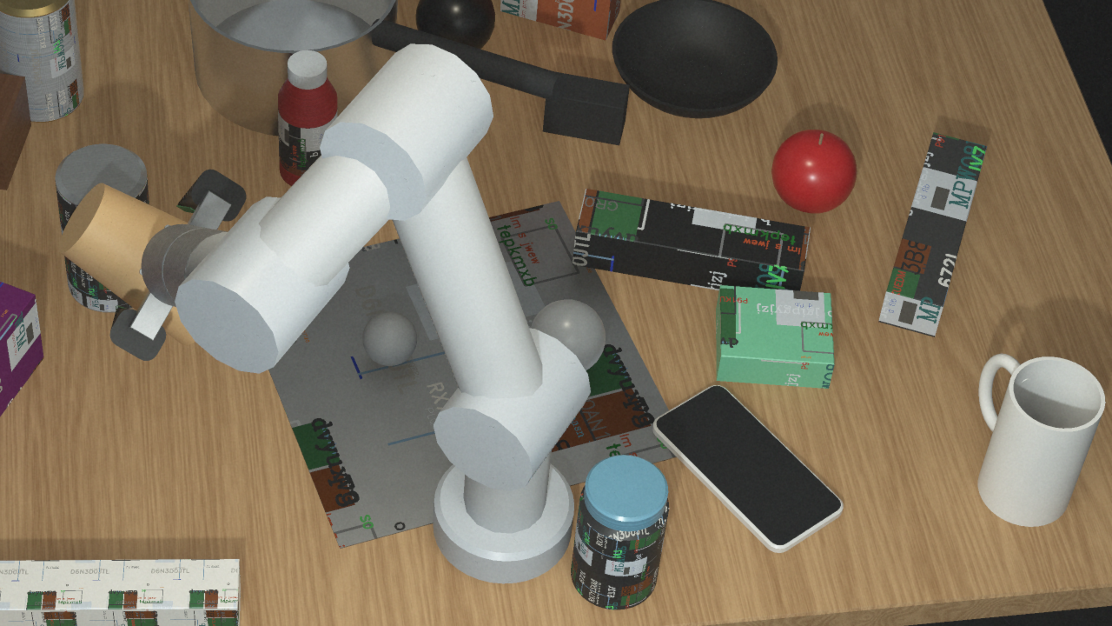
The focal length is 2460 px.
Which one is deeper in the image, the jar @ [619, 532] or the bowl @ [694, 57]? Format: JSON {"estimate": "bowl"}
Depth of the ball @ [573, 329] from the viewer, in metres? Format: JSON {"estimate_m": 1.81}
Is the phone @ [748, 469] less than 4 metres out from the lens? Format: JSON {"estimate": true}
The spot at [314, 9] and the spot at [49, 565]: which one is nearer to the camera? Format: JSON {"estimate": "spot at [49, 565]"}
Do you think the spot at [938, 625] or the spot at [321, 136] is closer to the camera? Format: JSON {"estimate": "spot at [321, 136]"}
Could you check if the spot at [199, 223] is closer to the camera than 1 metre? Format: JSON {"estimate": false}
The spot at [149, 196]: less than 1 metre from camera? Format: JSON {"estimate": false}
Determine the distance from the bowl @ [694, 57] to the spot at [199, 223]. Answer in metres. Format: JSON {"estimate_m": 0.56}
